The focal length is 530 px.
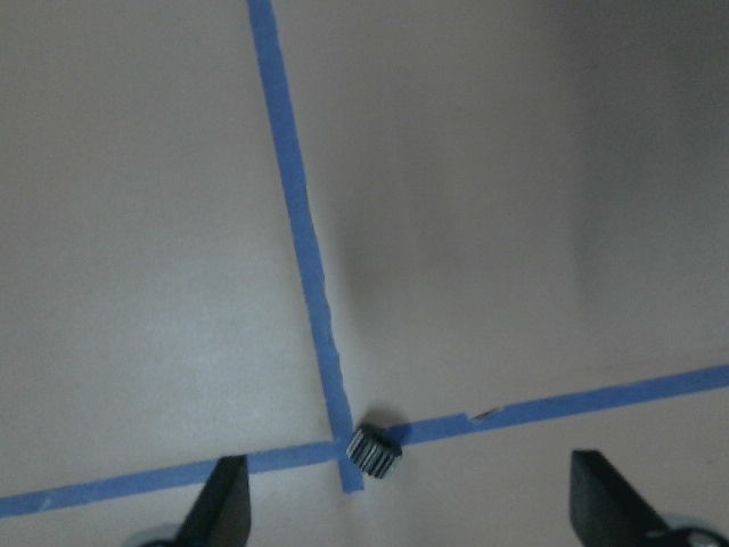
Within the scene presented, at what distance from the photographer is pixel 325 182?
217 millimetres

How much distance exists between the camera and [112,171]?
217 mm

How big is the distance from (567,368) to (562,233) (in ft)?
0.193

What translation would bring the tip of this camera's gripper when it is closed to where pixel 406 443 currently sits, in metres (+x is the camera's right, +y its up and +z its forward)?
(0.006, -0.018, 0.074)

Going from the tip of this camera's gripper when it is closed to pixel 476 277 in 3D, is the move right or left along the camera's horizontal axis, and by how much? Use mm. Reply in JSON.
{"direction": "right", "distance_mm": 34}

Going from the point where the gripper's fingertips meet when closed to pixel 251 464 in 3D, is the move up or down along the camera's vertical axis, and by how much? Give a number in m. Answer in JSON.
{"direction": "down", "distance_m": 0.027}

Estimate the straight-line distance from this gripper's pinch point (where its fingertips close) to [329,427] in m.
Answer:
0.079

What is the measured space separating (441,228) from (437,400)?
75 millimetres

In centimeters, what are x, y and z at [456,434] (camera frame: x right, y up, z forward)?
(3.9, -7.1, 23.4)

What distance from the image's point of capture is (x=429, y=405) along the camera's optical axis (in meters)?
0.232

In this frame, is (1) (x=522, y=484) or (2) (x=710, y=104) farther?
(1) (x=522, y=484)

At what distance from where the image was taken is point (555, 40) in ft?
0.682

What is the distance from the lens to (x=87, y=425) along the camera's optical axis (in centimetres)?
23.4

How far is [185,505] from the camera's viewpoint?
0.239 metres

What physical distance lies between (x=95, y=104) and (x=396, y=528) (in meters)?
0.223

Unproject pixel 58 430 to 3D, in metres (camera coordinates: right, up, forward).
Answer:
(-0.137, -0.070, 0.235)

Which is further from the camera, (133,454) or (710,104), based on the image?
(133,454)

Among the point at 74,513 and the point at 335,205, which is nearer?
the point at 335,205

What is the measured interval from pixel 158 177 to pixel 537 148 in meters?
0.155

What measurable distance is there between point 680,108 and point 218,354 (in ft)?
0.709

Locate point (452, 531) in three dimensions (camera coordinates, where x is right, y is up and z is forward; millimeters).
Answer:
(39, -117, 241)

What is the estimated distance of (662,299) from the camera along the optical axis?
0.734 ft

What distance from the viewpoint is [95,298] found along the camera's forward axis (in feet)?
0.740

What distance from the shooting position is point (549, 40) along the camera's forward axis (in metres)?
0.208

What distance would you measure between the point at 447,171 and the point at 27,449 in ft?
0.727
